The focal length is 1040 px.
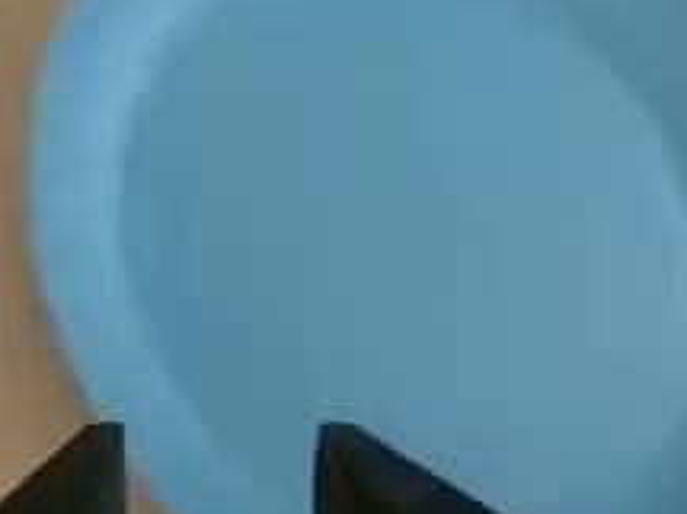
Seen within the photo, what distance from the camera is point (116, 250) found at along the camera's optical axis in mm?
291

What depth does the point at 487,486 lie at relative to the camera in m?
0.297

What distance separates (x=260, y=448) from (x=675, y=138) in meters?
0.172

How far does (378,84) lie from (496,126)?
0.039 metres

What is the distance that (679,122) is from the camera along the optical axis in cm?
35.9

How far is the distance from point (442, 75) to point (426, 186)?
40 mm

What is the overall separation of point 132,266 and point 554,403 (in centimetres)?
12.7

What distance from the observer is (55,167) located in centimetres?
28.4

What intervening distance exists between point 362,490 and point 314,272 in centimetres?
21.7

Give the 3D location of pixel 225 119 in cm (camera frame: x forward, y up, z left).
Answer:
(31.7, 4.2, 3.7)

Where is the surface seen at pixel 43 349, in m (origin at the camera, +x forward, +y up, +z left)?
(0.283, -0.026, 0.084)

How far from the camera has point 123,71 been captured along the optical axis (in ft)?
1.007

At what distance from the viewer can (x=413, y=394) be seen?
30.2 cm

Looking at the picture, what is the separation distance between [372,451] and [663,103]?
287 millimetres

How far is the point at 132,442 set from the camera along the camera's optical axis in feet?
0.865

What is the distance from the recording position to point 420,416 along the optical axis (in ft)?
0.982

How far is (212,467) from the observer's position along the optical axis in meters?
0.275

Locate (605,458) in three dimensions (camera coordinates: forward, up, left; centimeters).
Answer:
(31.0, -5.7, -7.2)
